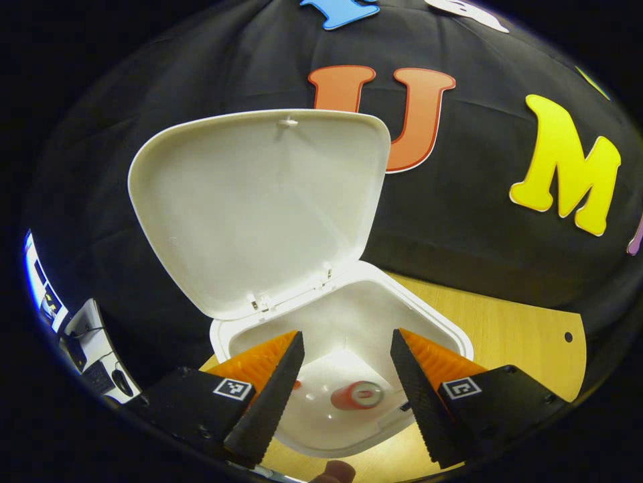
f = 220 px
As for the surface at (276, 370) and the surface at (367, 88), the farther away is the surface at (367, 88).
Along the camera's viewing axis, the surface at (413, 269) is 19.2 in out.
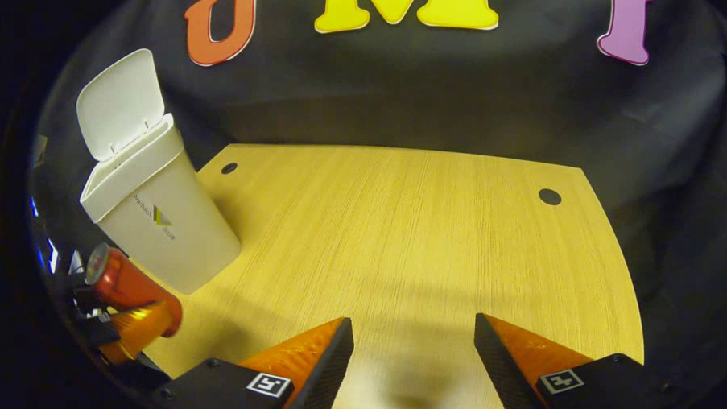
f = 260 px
As for the surface at (336, 364) and the surface at (504, 364), the farther away is the surface at (336, 364).
Along the camera's viewing axis, the surface at (555, 332) is 9.6 in out.
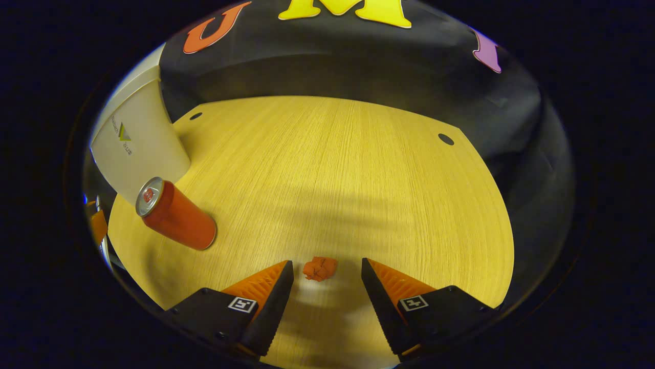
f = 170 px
As for the surface at (429, 134) and the surface at (265, 198), the farther away is the surface at (429, 134).
Along the camera's viewing axis, the surface at (445, 202) is 9.0 in out.
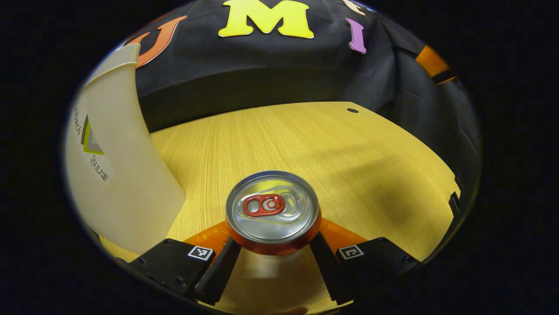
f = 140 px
As for the surface at (360, 228) and the surface at (163, 118), the farther away is the surface at (163, 118).
Along the camera's viewing axis, the surface at (237, 125) is 13.9 in out.
